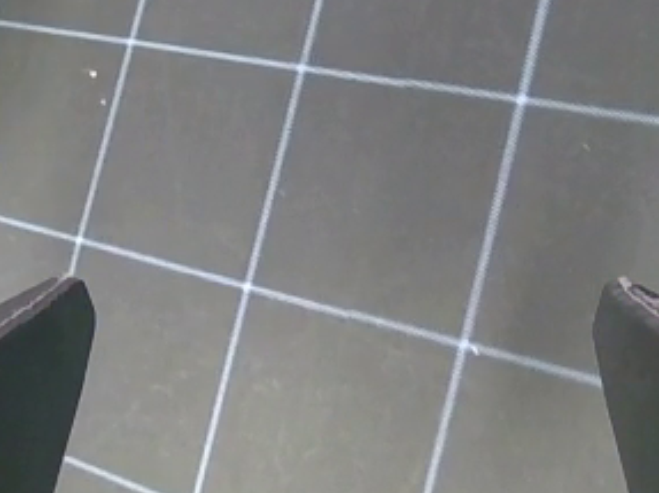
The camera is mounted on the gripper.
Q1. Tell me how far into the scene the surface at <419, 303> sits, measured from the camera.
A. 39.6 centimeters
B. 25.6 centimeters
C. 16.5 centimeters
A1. A

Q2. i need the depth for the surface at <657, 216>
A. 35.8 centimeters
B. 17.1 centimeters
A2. A

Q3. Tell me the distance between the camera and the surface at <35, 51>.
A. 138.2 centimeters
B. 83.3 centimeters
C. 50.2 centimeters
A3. C

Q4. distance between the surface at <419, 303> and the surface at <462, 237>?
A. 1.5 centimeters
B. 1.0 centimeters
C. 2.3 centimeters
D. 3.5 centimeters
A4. D

